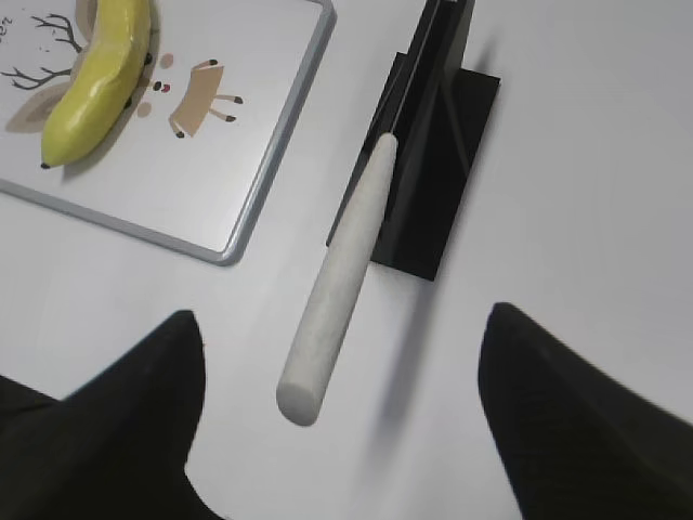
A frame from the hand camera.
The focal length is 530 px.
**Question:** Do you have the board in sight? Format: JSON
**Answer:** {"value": true}

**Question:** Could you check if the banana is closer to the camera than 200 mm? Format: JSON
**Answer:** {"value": false}

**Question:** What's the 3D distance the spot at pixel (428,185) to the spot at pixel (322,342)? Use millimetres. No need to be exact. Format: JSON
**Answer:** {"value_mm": 193}

